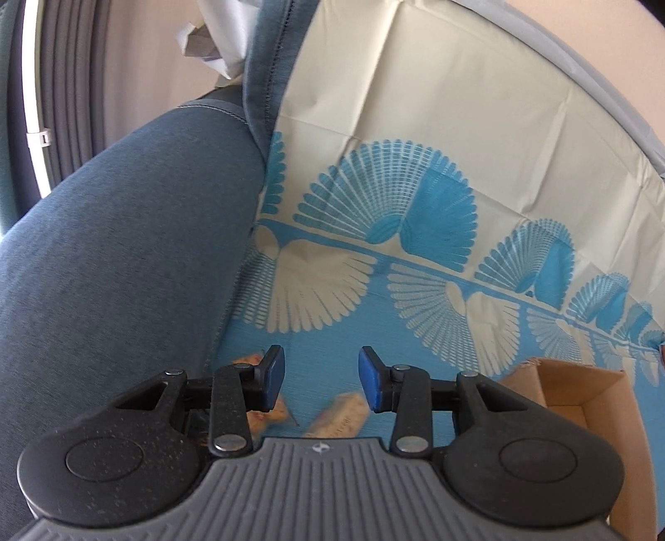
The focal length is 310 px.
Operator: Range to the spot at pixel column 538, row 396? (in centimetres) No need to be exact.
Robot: 22 centimetres, roughly.
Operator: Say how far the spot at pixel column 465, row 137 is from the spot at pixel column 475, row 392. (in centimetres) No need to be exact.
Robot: That's roughly 40 centimetres.
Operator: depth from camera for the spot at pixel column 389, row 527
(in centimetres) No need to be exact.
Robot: It's 4 centimetres away.
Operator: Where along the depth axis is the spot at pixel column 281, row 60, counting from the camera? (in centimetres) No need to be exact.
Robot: The depth is 31 centimetres.
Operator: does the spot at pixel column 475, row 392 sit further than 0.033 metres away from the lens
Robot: yes
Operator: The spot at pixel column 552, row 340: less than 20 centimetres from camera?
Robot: no
